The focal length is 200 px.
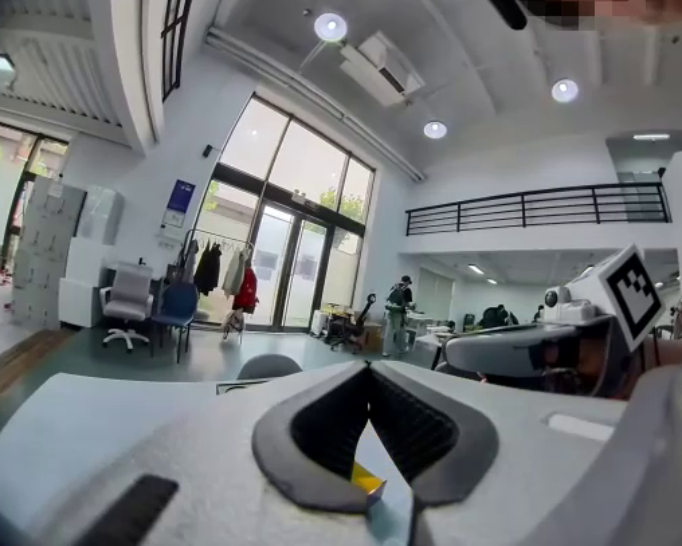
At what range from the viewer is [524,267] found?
4058 millimetres

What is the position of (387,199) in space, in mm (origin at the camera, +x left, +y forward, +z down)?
(-1240, 5212, -2025)

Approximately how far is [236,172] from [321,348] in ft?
11.577

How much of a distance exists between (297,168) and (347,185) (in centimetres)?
134.2

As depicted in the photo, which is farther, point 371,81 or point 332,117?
point 332,117

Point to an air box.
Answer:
[381,63]

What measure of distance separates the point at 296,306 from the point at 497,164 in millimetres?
5797

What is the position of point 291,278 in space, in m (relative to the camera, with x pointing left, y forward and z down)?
(0.992, 4.097, 0.111)

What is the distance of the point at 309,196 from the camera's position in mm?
4215

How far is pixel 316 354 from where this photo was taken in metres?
3.284

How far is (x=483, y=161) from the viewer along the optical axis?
3.969 m

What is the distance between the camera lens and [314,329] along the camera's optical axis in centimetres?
416.2

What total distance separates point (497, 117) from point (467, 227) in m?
3.222

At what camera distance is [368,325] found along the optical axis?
4074mm

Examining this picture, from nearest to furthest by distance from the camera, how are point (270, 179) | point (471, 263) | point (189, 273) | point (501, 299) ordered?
point (189, 273), point (270, 179), point (471, 263), point (501, 299)

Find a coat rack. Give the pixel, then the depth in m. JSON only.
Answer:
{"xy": [212, 268], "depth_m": 2.869}

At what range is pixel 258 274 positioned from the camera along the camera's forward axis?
3.715m

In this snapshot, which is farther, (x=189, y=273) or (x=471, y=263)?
(x=471, y=263)

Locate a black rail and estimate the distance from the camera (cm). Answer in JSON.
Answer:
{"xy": [541, 208], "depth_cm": 287.7}

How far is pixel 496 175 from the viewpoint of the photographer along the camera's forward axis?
12.194 feet
